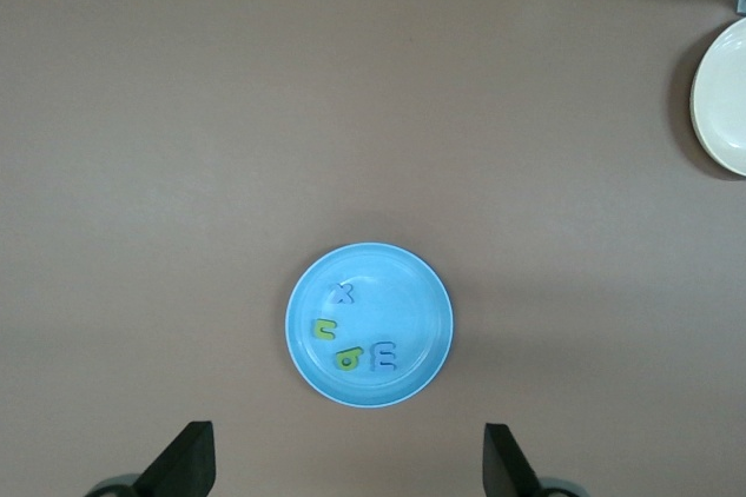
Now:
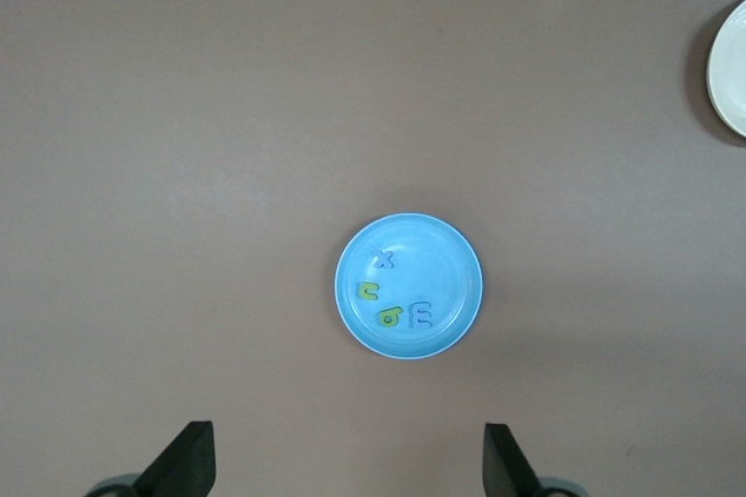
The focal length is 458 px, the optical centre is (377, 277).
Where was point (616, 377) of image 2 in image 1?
[595, 423]
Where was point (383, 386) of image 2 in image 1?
[340, 436]
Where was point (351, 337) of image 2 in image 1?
[305, 381]
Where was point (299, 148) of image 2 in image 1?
[247, 165]
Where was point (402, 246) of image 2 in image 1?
[364, 279]
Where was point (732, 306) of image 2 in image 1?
[713, 347]
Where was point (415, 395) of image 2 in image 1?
[376, 445]
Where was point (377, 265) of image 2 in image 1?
[335, 300]
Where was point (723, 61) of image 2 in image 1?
[706, 88]
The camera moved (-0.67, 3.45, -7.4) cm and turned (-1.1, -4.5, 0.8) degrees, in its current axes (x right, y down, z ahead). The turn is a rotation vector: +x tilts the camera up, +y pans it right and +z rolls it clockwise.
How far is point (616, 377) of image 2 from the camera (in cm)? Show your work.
In image 1: (595, 423)
Lens distortion: small
Without the rotation = (595, 423) rotated by (1.1, 4.5, -0.8) degrees = (642, 416)
Disparity in y = 416 − 377 = 39 px
Pixels from centre = 416 − 277 = 139 px
Depth = (focal length × move down − pixels from centre × move ahead) ÷ disparity = (458 × 3.45 − 139 × (-7.4)) ÷ 39 = (1580.1 − (-1028.6)) ÷ 39 = 2608.7 ÷ 39 = 66.9 cm
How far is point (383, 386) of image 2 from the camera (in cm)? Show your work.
In image 1: (340, 436)
Lens distortion: small
Without the rotation = (340, 436) rotated by (1.1, 4.5, -0.8) degrees = (378, 426)
Disparity in y = 426 − 386 = 40 px
Pixels from centre = 426 − 277 = 149 px
Depth = (focal length × move down − pixels from centre × move ahead) ÷ disparity = (458 × 3.45 − 149 × (-7.4)) ÷ 40 = (1580.1 − (-1102.6)) ÷ 40 = 2682.7 ÷ 40 = 67.1 cm
